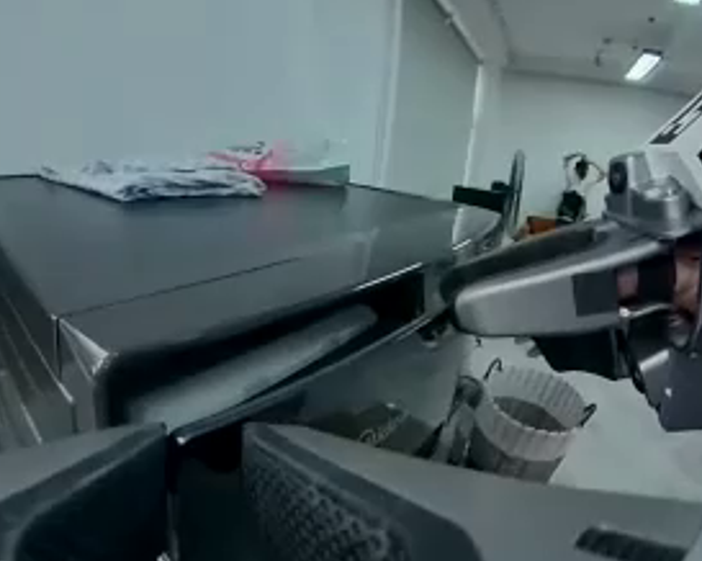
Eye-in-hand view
How far does the point at column 286, row 91 lie from the point of view of this shot (cm)? Just the number.

136.0

The drawer located at column 245, row 358 to the point at column 286, row 91, how far (cm)? Just the number.

142.8

Does the point at column 394, row 52 or the drawer located at column 245, row 358 sit farther from the camera?

point at column 394, row 52

Nearer to camera: the point at column 330, row 310, or the point at column 484, row 47?

point at column 330, row 310

